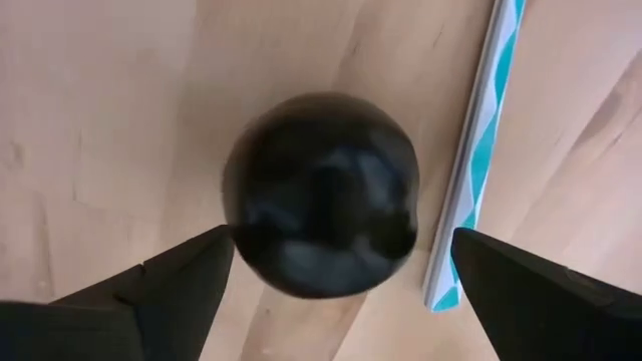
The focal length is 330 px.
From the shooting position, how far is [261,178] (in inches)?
3.12

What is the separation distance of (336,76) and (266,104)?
0.025 m

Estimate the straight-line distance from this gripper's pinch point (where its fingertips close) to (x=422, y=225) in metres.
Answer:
0.038

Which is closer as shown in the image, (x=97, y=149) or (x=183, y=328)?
(x=183, y=328)

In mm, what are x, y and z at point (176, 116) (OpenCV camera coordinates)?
(-47, -22, 108)

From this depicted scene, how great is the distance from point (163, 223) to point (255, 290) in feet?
0.155

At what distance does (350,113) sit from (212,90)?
0.048m

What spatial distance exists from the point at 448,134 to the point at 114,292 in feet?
0.351

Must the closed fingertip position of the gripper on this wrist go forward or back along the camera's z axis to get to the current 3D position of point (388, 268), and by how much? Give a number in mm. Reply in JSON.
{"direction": "back", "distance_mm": 24}

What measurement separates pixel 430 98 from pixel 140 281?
9.8 centimetres

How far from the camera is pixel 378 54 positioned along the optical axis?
10.3cm

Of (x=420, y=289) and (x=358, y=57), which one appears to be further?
(x=420, y=289)

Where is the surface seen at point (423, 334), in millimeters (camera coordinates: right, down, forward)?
(51, 73, 157)

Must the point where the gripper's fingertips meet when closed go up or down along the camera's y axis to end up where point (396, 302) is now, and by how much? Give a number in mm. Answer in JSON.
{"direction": "down", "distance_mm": 35}

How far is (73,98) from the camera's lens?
10.4 centimetres

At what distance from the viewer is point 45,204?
0.119 m

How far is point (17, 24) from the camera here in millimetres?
95

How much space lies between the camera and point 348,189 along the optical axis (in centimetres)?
7.6

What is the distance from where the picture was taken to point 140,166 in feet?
0.376

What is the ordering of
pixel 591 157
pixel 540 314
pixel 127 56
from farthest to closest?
1. pixel 591 157
2. pixel 127 56
3. pixel 540 314

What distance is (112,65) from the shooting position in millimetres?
100

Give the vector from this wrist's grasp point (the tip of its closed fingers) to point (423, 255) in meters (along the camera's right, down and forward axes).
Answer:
(0.034, 0.012, 0.027)

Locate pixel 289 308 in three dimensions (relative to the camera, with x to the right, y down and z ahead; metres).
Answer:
(-0.013, 0.056, 0.145)

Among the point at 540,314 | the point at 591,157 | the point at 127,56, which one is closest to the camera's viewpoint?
the point at 540,314

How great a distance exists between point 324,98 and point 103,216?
94 mm

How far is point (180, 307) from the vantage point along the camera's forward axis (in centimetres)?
7.3

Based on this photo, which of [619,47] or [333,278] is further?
[619,47]
